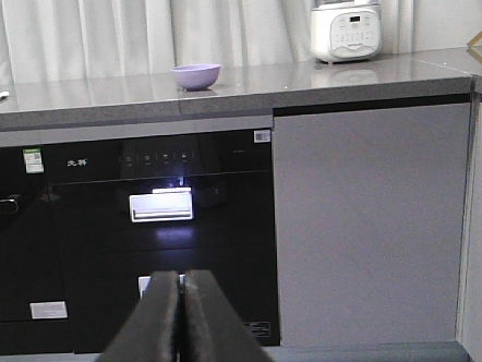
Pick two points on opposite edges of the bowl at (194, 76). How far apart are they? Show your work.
Actual size ≈ 11.0 cm
Edge pixels: (175, 78), (218, 75)
Size in pixels = √((218 - 175)² + (78 - 75)²) = 43 px
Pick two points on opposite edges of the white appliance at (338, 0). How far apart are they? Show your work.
Actual size ≈ 20.9 cm
Edge pixels: (314, 0), (377, 0)
Size in pixels = 377 - 314 = 63 px
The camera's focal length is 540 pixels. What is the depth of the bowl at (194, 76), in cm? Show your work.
Distance from the camera = focal length · actual size / size in pixels = 540 · 11.0 / 43 = 138.1 cm
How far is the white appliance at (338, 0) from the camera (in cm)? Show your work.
Distance from the camera = focal length · actual size / size in pixels = 540 · 20.9 / 63 = 179.1 cm
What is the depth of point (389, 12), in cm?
178.7
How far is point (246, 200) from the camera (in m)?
1.387
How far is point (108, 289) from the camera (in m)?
1.495
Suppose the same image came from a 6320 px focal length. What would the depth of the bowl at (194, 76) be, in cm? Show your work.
Distance from the camera = focal length · actual size / size in pixels = 6320 · 11.0 / 43 = 1616.7 cm
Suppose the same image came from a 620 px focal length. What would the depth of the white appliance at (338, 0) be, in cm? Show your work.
Distance from the camera = focal length · actual size / size in pixels = 620 · 20.9 / 63 = 205.7 cm
